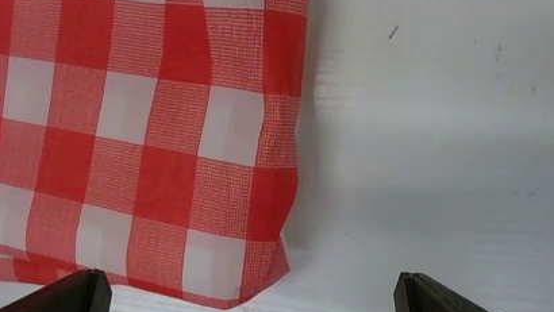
Q: is the red-and-white checked fabric cloth at column 66, row 72 on the gripper's right side
A: no
Q: From this vantage point, how far off is the red-and-white checked fabric cloth at column 66, row 72? Report lengths in millimeters.
A: Close to 259mm.
